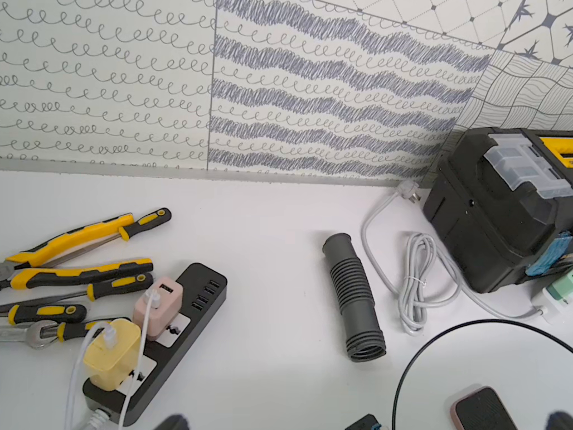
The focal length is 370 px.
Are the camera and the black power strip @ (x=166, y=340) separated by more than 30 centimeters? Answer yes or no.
yes
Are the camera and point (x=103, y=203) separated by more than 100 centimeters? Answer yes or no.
no
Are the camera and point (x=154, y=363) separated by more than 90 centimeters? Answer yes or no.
no
